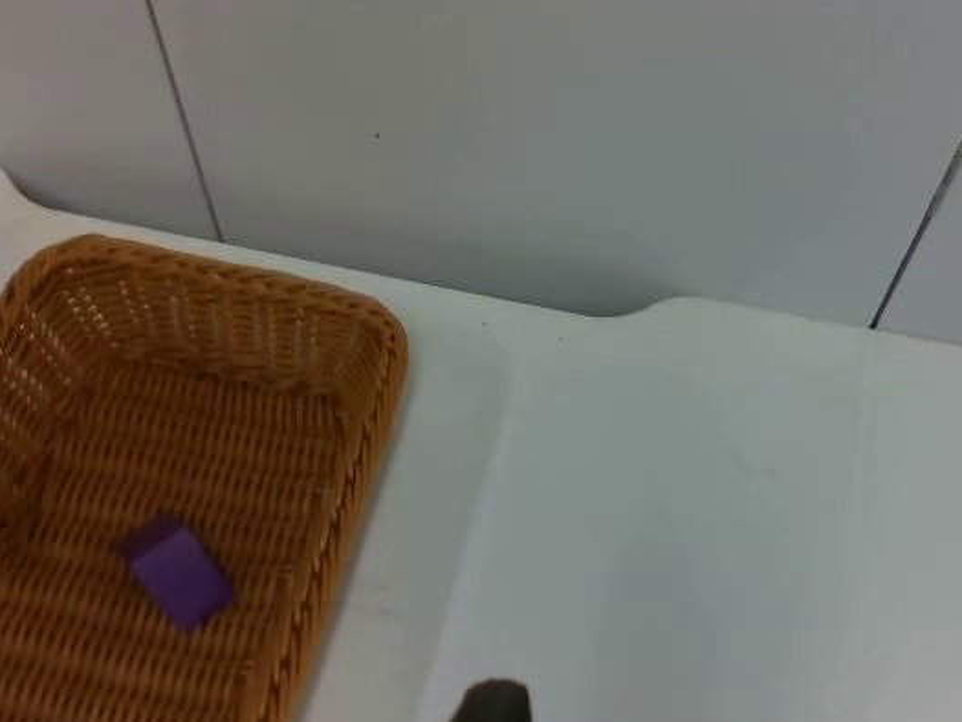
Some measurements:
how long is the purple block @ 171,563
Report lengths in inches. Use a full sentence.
Taking its longest dimension, the purple block @ 171,563 measures about 2.1 in.
